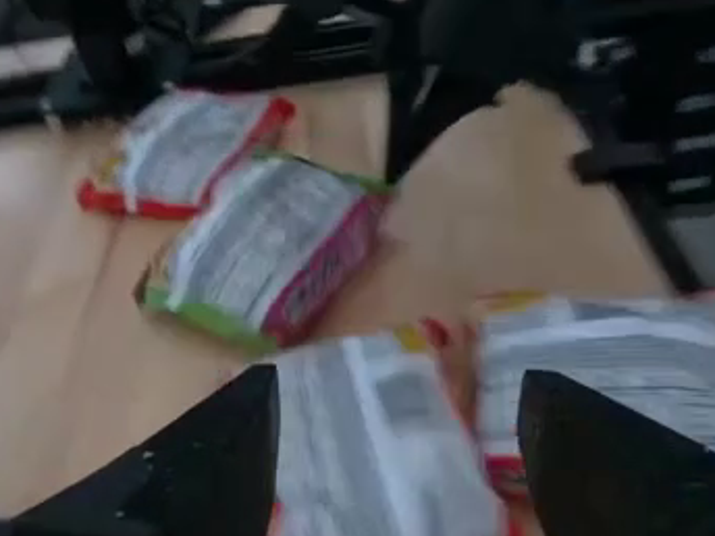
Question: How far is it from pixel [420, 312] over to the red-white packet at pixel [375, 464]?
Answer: Around 12.9 cm, point to point.

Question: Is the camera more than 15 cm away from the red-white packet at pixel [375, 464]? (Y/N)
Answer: Y

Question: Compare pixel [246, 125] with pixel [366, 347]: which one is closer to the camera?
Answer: It's pixel [366, 347].

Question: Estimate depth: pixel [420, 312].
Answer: 38.1 cm from the camera.

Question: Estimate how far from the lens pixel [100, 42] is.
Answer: It's roughly 54.5 cm from the lens.

